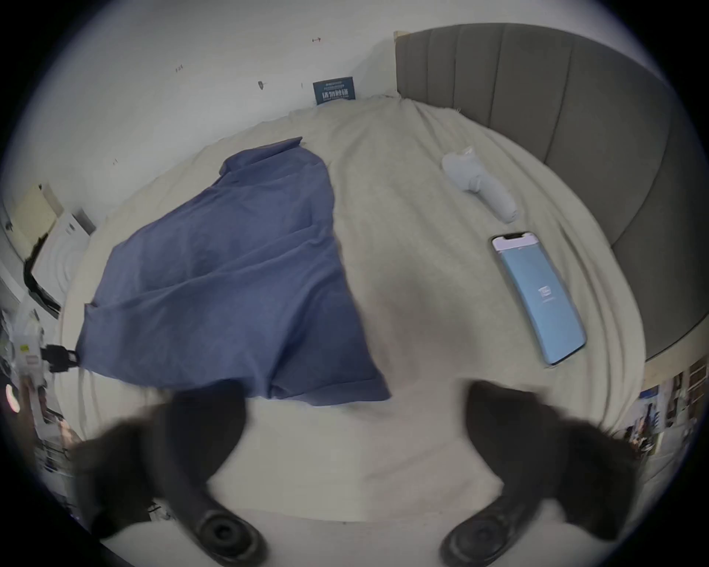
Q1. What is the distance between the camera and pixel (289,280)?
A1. 18.9 centimetres.

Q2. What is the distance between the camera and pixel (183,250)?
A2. 25.2 centimetres.

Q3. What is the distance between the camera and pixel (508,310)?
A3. 14.8 centimetres.

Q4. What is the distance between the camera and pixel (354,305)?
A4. 17.3 centimetres.

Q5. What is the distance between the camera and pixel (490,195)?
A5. 19.4 centimetres.

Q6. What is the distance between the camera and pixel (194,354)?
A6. 18.0 centimetres.

